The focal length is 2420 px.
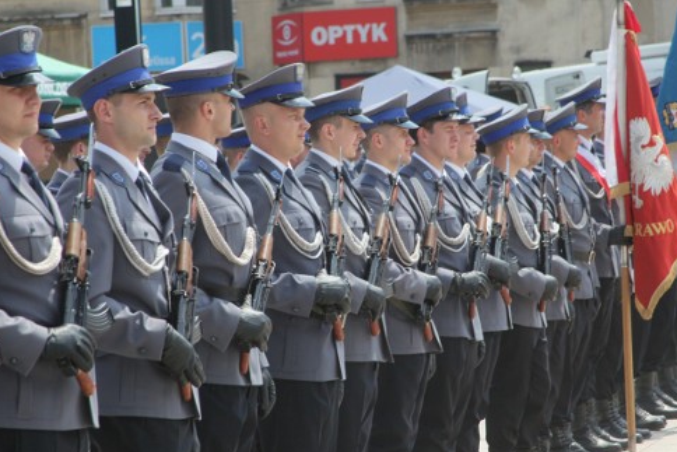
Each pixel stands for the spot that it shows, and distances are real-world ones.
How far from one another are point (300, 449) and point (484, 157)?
600 centimetres

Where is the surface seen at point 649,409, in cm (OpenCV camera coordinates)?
(212, 125, 1650)

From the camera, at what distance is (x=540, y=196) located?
1344cm

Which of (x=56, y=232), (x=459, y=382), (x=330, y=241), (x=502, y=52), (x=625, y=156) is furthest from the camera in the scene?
(x=502, y=52)

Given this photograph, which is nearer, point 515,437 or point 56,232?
point 56,232

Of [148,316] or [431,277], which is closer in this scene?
[148,316]

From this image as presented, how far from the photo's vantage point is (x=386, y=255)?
33.4 feet

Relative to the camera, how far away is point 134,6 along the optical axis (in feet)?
50.4

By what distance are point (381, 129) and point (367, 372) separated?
1575 millimetres

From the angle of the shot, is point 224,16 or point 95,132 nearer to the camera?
point 95,132

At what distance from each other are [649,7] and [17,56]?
132 ft

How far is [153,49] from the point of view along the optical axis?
4483cm

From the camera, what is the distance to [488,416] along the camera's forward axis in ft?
41.3

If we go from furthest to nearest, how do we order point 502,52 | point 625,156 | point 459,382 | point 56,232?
point 502,52 > point 625,156 > point 459,382 > point 56,232

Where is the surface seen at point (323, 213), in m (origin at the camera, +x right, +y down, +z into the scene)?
(-0.06, -0.05, 9.69)

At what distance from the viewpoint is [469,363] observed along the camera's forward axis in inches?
444

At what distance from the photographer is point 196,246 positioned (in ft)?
27.5

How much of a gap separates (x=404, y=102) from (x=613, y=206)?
15.7 ft

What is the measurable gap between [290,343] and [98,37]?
3473cm

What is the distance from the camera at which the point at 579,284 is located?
1385 cm

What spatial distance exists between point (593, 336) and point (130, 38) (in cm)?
349

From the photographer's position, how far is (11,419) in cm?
685

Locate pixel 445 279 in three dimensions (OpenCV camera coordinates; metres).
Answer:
(0.49, 0.24, 11.04)
